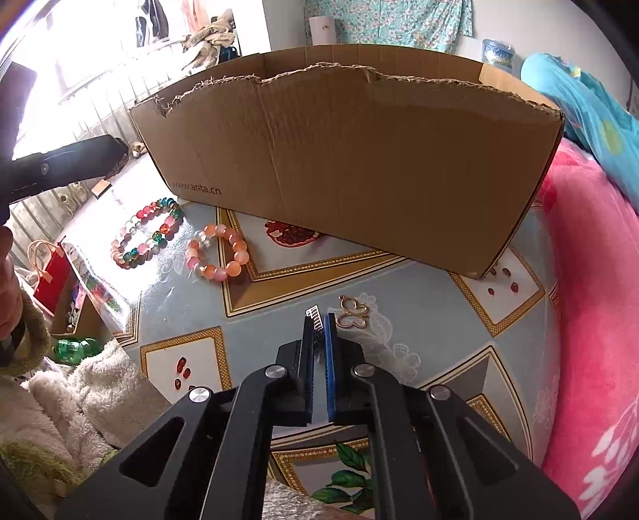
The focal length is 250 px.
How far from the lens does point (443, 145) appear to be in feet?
0.273

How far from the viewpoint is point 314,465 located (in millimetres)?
88

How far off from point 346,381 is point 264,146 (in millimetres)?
125

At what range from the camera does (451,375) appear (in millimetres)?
105

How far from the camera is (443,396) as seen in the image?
0.206 feet

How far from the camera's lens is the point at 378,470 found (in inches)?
1.73

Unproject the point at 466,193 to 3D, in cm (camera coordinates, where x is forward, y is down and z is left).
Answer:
(9.5, -3.3, -6.9)

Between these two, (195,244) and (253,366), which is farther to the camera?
(195,244)

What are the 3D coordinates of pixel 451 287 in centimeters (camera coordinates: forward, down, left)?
(13.6, 1.4, -8.4)

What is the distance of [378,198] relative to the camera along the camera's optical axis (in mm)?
124

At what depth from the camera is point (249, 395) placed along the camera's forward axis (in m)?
0.067

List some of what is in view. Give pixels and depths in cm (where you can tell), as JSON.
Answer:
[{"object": "orange bead bracelet", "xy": [233, 270]}, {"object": "green bottle", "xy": [76, 346]}, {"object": "open cardboard box", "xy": [360, 167], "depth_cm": 11.3}, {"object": "multicoloured bead bracelet", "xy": [159, 236]}, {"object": "gold butterfly pendant", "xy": [352, 317], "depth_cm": 13.4}, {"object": "red bag", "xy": [48, 280]}]

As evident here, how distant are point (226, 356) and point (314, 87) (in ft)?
0.472

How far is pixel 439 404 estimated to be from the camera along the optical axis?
2.36 inches

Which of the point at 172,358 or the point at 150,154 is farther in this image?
the point at 150,154

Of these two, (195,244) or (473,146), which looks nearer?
(473,146)

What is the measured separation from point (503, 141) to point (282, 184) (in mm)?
125

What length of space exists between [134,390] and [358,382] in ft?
0.477
